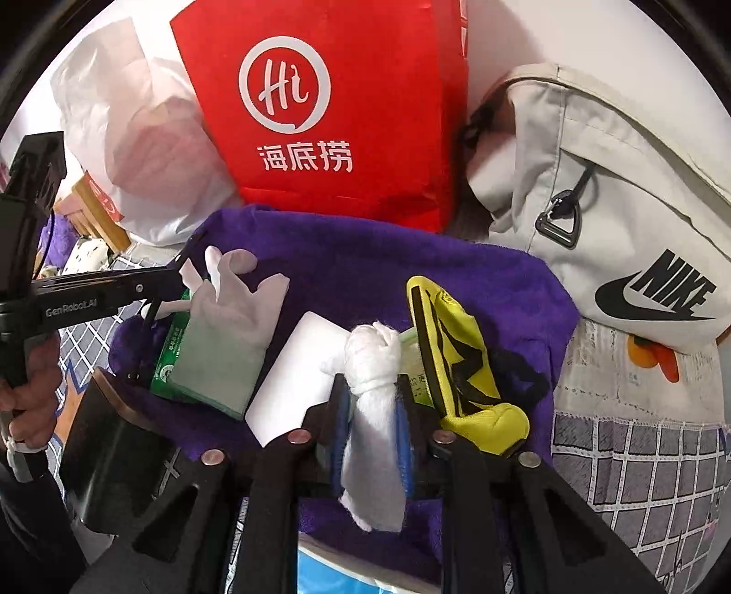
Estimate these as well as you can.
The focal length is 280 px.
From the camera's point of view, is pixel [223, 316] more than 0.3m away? No
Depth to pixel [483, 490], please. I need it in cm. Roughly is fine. About 5cm.
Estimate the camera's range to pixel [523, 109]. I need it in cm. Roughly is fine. About 13cm.
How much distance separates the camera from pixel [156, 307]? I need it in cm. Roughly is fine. I'd estimate 17cm.
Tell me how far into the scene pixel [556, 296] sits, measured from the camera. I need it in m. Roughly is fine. Close to 0.16m.
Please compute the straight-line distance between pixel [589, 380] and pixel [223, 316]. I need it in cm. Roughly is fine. Best guess: 28cm.
